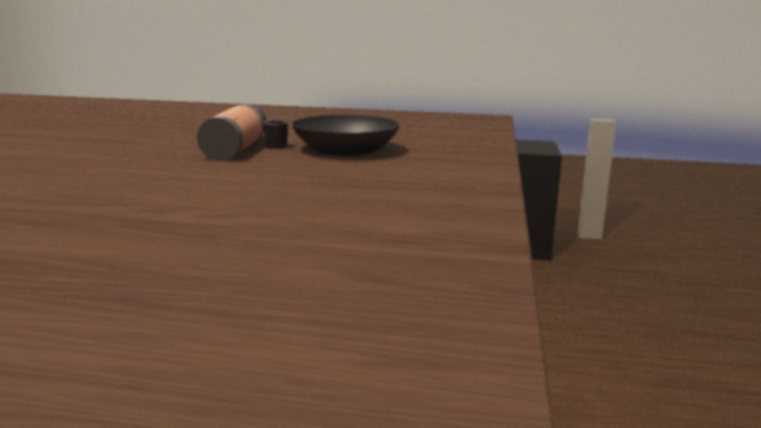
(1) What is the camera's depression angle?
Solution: roughly 17°
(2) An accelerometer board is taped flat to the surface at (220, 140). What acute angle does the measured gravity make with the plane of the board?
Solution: roughly 0°
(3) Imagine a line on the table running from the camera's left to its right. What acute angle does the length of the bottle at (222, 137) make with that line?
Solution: roughly 85°
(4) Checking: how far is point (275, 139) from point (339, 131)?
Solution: roughly 4.0 inches
